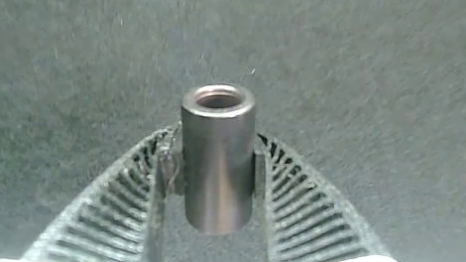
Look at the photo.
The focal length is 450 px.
gripper aperture needed for the single sleeve? No need to be exact.
0.02 m
The single sleeve length?
[a] 0.02 m
[b] 0.04 m
[c] 0.03 m
[d] 0.01 m
[b]
Distance of the single sleeve from the lens?
[a] 0.12 m
[b] 0.25 m
[a]
